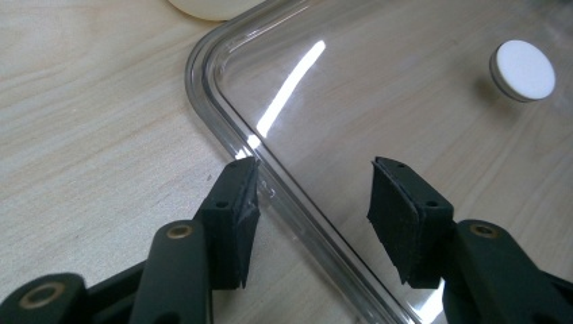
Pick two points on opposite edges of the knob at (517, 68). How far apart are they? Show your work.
True size ≈ 3.7 cm
Endpoints: (497, 48), (546, 96)
Size in pixels = √((546 - 497)² + (96 - 48)²) = 69 px
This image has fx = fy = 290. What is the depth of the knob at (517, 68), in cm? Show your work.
Depth = focal length × true size / size in pixels = 290 × 3.7 / 69 = 15.6 cm
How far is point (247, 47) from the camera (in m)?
0.142
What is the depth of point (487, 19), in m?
0.209
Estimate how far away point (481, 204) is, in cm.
14.1
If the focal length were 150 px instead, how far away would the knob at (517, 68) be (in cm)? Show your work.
Depth = focal length × true size / size in pixels = 150 × 3.7 / 69 = 8.0 cm
